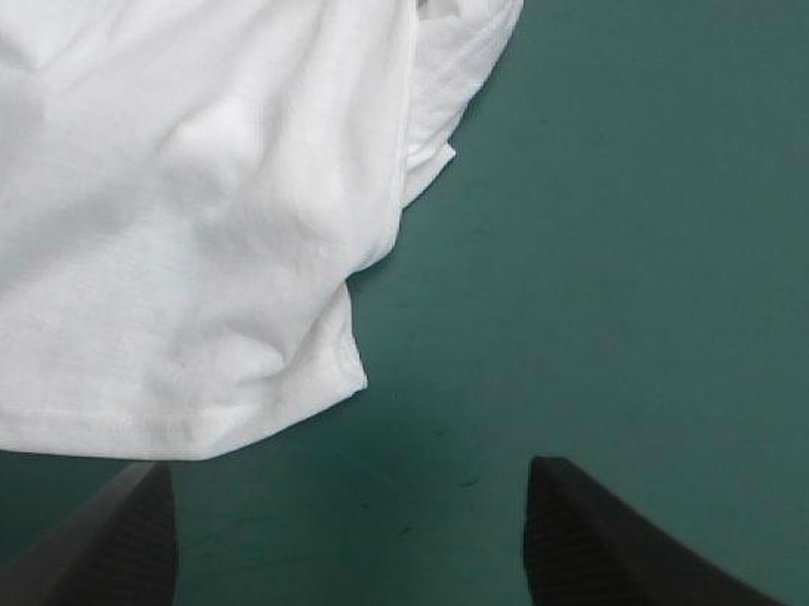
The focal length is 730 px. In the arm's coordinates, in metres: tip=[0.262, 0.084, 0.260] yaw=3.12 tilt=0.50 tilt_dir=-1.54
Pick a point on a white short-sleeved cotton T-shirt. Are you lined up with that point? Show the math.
White short-sleeved cotton T-shirt: at (126, 198)
Going straight down, the gripper lands at: (348, 457)
Gap right in the image ≈ -0.093 m
Gap up in the image ≈ 0.105 m
Image right, in the arm's axes = (cos(yaw), sin(yaw)) = (cos(3.12), sin(3.12)) = (-1.000, 0.022)
Image up, in the arm's axes = (-sin(yaw), cos(yaw)) = (-0.022, -1.000)
Move = gap right × image right + gap up × image up = -0.093 × (-1.000, 0.022) + 0.105 × (-0.022, -1.000) = (0.091, -0.107) m
Goal = tip + move = (0.262, 0.084) + (0.091, -0.107) = (0.353, -0.023) m
Length of the move = √(0.091² + (-0.107)²) = 0.140 m
Lined up (within 0.02 m)? 0.140 ≥ 0.02, so no
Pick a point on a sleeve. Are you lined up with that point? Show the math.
Sleeve: at (462, 33)
Going straight down, the gripper lands at: (348, 457)
Gap right in the image ≈ 0.045 m
Gap up in the image ≈ 0.176 m
Image right, in the arm's axes = (cos(yaw), sin(yaw)) = (cos(3.12), sin(3.12)) = (-1.000, 0.022)
Image up, in the arm's axes = (-sin(yaw), cos(yaw)) = (-0.022, -1.000)
Move = gap right × image right + gap up × image up = 0.045 × (-1.000, 0.022) + 0.176 × (-0.022, -1.000) = (-0.049, -0.175) m
Goal = tip + move = (0.262, 0.084) + (-0.049, -0.175) = (0.213, -0.091) m
Length of the move = √((-0.049)² + (-0.175)²) = 0.182 m
Lined up (within 0.02 m)? 0.182 ≥ 0.02, so no
